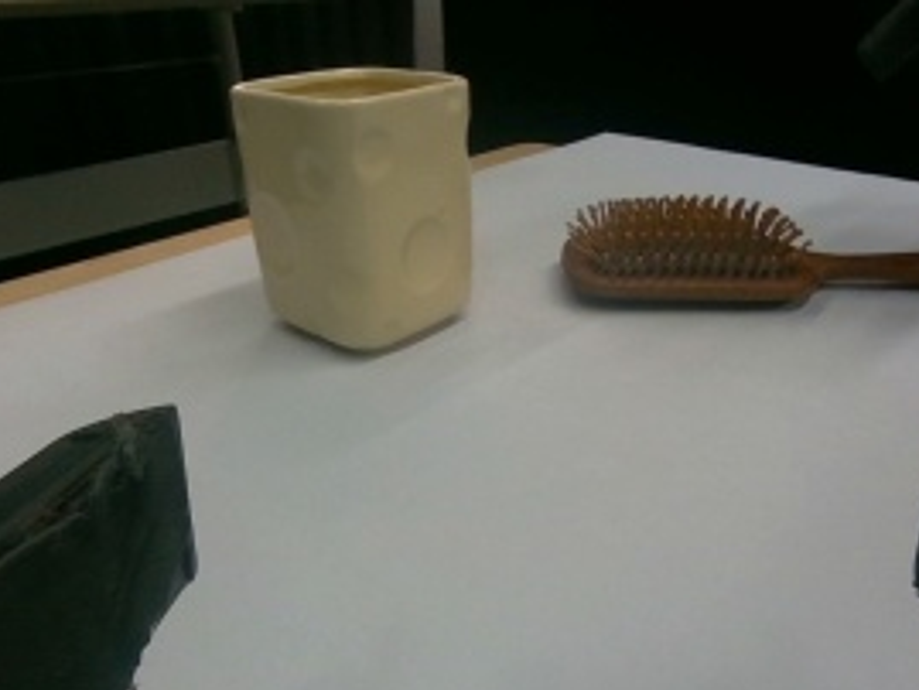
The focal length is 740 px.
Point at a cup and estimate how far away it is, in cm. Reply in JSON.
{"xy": [353, 203], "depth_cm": 29.5}
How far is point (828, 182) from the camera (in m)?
0.574
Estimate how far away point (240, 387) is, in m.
0.315
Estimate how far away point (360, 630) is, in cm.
20.2
